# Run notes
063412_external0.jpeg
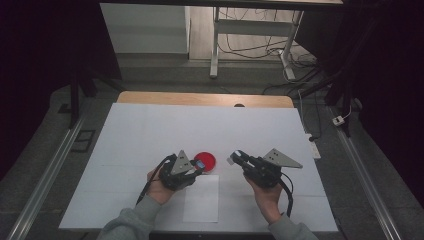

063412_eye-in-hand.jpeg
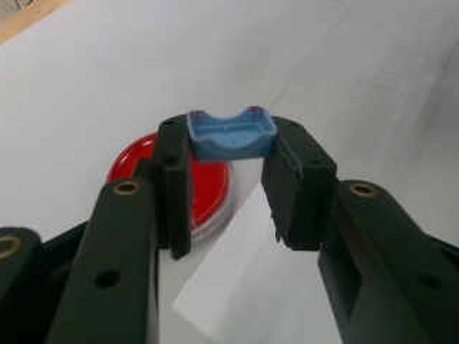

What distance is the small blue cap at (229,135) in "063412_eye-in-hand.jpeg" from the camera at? Roughly 85 mm.
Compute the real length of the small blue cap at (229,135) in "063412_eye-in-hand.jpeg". Around 23 mm long.
